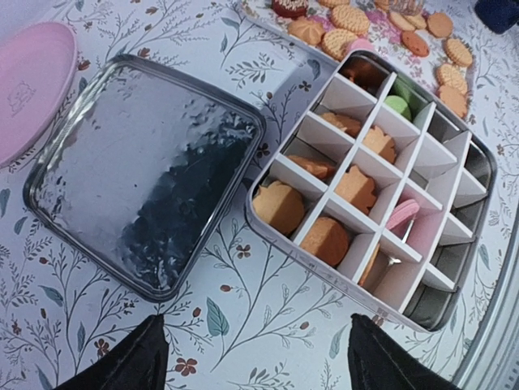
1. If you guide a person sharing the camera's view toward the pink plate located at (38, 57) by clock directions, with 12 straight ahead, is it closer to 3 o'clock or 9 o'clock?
9 o'clock
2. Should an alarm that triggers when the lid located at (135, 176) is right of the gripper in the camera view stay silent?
yes
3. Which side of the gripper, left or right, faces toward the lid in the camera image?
left
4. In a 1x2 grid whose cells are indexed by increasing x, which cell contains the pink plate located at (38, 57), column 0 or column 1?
column 0
